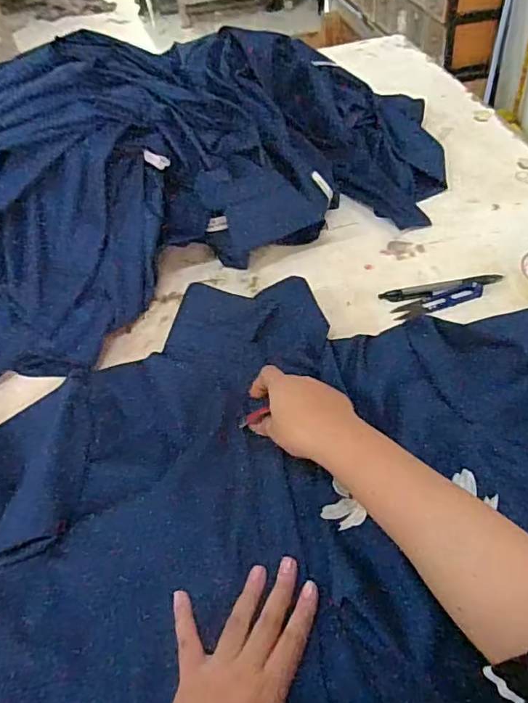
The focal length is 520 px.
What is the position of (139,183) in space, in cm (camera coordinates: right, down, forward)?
(-13.8, -19.2, 62.3)

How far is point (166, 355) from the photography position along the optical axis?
1.786 ft

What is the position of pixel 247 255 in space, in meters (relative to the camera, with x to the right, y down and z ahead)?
(-0.016, -0.118, 0.658)

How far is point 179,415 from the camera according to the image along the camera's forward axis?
1.658 feet

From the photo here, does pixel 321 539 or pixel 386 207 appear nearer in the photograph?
pixel 321 539

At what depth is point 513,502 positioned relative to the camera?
15.02 inches

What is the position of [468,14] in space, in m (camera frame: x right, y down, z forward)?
(0.779, -1.271, 1.917)

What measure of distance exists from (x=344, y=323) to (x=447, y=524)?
0.936 feet

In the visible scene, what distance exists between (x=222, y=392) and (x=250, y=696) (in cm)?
25.5

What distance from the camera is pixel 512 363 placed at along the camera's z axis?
18.63 inches

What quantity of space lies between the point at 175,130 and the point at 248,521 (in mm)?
457

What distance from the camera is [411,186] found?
2.347 ft

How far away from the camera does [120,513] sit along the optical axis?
0.46 metres

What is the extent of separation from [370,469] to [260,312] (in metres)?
0.25

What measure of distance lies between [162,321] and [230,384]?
0.508 ft

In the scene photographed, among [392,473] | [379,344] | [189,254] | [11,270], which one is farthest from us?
[189,254]

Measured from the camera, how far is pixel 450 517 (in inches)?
12.55

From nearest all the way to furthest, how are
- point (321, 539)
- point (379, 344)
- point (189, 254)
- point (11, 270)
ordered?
point (321, 539) → point (379, 344) → point (11, 270) → point (189, 254)

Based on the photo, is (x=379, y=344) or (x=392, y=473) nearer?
(x=392, y=473)

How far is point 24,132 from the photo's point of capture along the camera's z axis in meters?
0.62

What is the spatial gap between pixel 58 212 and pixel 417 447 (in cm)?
47.5

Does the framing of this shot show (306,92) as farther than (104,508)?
Yes

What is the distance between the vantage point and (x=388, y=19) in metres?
2.47
